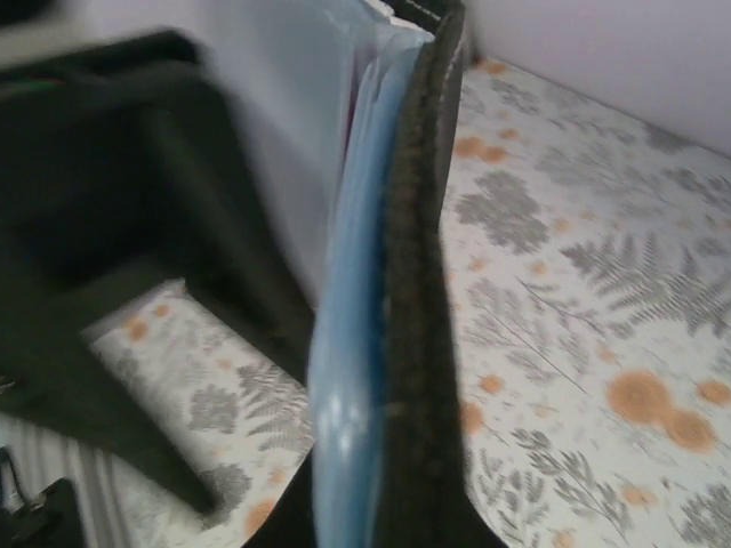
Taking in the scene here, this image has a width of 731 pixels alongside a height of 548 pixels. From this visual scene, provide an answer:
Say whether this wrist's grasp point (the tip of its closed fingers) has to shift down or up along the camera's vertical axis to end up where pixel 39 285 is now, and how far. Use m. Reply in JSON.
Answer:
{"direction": "up", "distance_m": 0.033}

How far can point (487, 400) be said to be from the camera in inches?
17.21

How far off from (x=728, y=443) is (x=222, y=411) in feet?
1.489

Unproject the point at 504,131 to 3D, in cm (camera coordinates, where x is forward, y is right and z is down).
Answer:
(62.4, 17.7, -18.1)

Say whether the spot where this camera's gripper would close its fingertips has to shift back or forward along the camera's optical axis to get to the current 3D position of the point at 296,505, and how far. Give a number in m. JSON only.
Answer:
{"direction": "back", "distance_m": 0.032}

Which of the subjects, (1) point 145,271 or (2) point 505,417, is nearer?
(1) point 145,271

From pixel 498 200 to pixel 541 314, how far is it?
0.157 meters

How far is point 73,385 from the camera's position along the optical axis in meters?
0.084

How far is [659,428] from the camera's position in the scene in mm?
381

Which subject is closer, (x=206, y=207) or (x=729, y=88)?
(x=206, y=207)

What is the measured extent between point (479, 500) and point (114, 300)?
35.0cm

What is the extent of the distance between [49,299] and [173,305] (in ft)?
1.920

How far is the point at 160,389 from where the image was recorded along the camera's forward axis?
565 mm

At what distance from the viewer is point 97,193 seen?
114mm

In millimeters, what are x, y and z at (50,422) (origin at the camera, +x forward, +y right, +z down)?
(110, -71, 34)

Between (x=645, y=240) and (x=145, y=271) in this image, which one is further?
(x=645, y=240)

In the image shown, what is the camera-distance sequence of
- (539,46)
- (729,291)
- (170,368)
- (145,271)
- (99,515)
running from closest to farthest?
1. (145,271)
2. (729,291)
3. (99,515)
4. (170,368)
5. (539,46)

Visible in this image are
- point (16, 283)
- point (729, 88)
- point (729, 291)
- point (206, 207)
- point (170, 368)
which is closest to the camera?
point (16, 283)

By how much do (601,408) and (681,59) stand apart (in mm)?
350

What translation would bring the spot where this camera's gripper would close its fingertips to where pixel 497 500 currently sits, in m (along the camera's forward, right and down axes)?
(0.293, 0.103, 0.147)

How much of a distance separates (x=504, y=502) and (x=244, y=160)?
37.0 centimetres

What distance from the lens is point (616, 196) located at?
0.515 metres

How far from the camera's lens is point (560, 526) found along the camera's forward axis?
365 mm

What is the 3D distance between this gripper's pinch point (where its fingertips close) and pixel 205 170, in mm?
71

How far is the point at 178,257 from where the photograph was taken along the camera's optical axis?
138mm

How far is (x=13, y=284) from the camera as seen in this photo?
0.085 meters

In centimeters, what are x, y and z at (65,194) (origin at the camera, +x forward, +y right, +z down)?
(10.9, -6.6, -1.8)
